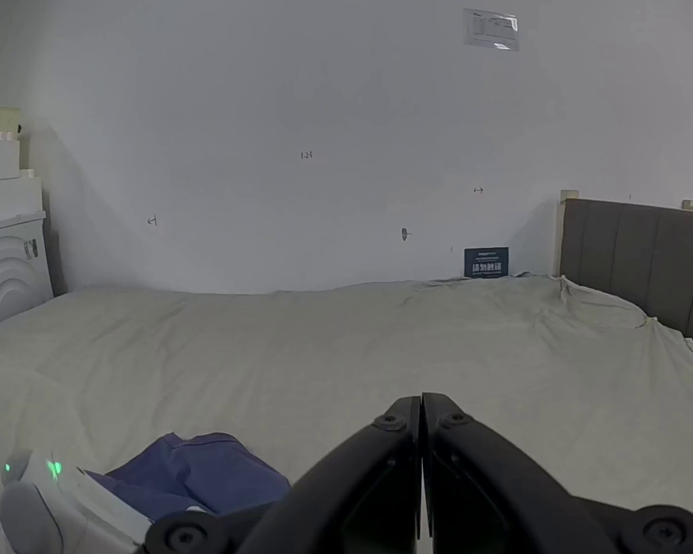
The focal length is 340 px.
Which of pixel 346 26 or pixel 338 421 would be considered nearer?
pixel 338 421

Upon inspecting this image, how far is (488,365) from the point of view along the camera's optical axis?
0.583m

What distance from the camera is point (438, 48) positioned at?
98.9cm

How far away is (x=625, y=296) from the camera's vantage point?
2.216 ft

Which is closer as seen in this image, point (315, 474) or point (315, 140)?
point (315, 474)

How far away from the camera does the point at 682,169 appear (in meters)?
0.995

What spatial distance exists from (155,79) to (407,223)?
1157mm

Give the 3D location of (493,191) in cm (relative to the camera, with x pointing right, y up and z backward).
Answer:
(52.6, 30.9, -110.9)

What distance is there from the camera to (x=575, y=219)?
3.063 feet

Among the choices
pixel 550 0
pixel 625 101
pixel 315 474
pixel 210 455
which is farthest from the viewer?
pixel 625 101

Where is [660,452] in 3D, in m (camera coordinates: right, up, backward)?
(0.393, -0.253, -0.270)

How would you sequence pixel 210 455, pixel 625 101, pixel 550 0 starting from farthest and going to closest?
pixel 625 101 > pixel 550 0 > pixel 210 455

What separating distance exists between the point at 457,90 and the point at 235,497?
125.8 cm

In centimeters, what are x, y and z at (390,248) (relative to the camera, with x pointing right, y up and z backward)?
(15.3, 9.9, -118.2)

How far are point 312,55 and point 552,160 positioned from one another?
0.980m

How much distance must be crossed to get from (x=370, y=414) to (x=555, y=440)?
274 mm

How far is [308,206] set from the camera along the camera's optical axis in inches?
45.74

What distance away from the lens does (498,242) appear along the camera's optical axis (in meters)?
1.154

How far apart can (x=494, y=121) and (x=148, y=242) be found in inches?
55.40

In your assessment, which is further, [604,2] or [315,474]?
[604,2]

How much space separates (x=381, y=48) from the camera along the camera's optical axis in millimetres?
1006

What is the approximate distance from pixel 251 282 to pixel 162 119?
72.3 cm

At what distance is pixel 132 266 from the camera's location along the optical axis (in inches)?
49.63
